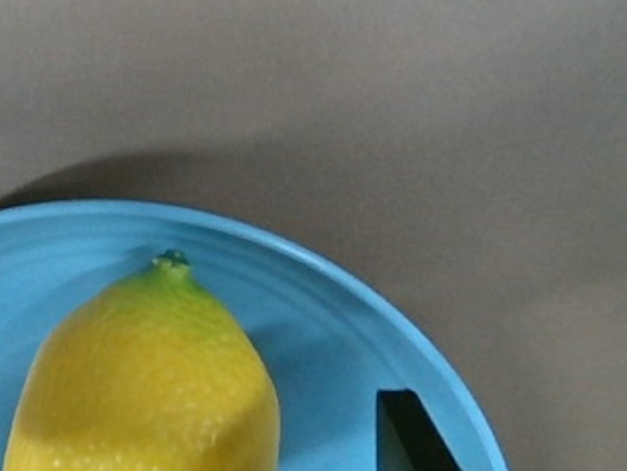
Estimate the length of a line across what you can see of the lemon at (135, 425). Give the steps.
Actual size ≈ 5.7 cm
Edges: (13, 425), (279, 425)
Size in pixels = 279 − 13 = 266 px
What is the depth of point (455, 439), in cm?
18.1
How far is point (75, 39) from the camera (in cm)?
20.1
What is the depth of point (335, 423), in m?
0.205
